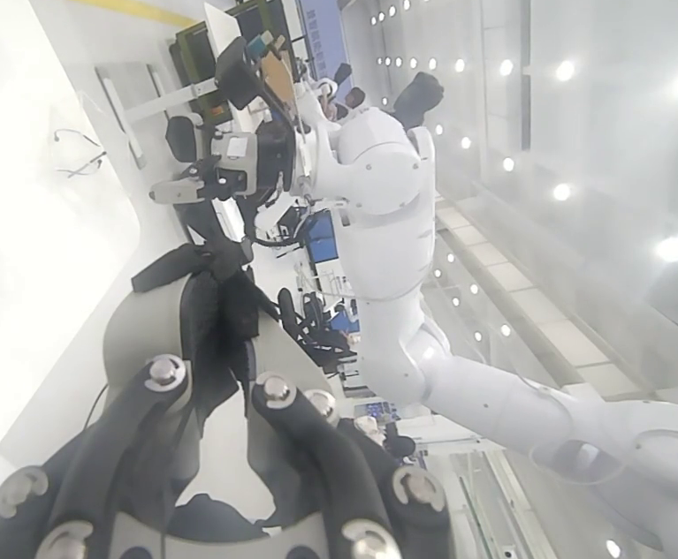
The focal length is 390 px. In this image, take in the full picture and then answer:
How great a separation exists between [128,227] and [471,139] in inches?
276.98

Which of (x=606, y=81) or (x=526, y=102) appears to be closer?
(x=606, y=81)

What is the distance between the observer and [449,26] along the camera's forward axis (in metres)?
6.568

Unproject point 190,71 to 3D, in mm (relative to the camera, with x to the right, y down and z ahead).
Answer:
(-1073, -1491, 2663)

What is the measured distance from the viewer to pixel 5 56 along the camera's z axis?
328mm

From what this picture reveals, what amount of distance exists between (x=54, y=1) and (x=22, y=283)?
6.068 ft

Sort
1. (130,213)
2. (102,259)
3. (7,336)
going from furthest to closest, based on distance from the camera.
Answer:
(130,213), (102,259), (7,336)

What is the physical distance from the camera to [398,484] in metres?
0.080

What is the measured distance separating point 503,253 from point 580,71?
2.398 m

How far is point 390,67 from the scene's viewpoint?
692.0 cm

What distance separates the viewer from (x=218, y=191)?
403 millimetres

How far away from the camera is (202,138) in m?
0.417

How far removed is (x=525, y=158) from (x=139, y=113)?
5453mm

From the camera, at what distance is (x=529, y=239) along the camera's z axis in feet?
20.888

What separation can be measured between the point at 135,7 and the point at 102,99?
106.5cm

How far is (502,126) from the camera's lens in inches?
248.64

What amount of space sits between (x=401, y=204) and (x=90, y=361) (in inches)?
50.13

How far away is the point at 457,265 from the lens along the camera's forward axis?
6.734 metres

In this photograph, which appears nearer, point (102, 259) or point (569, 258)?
point (102, 259)

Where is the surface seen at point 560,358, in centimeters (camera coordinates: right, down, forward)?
(253.5, 98.6, 577.1)

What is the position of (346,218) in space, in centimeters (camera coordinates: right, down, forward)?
(0.0, -7.1, 48.2)

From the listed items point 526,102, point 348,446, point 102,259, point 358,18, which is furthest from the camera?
point 358,18

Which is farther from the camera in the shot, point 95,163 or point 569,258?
point 569,258
